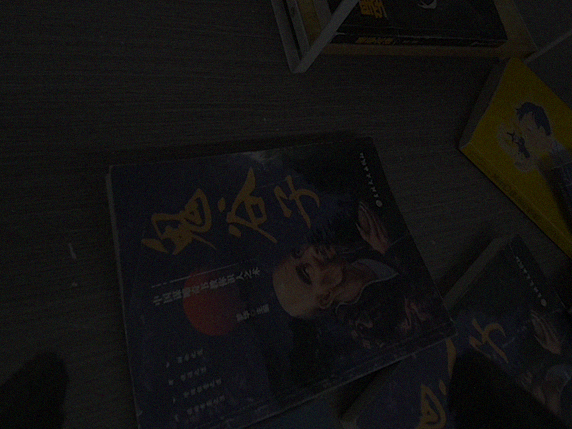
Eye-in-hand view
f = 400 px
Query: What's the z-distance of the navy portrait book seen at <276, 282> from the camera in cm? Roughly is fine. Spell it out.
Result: twenty-seven centimetres
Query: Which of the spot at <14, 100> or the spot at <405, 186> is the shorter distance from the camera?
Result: the spot at <14, 100>
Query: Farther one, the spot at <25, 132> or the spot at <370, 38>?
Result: the spot at <370, 38>
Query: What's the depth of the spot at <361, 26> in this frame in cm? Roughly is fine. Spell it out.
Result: thirty-one centimetres
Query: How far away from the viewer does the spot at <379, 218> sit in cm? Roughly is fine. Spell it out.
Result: thirty-one centimetres
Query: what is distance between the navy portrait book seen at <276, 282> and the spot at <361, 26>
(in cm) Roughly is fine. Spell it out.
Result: twenty centimetres
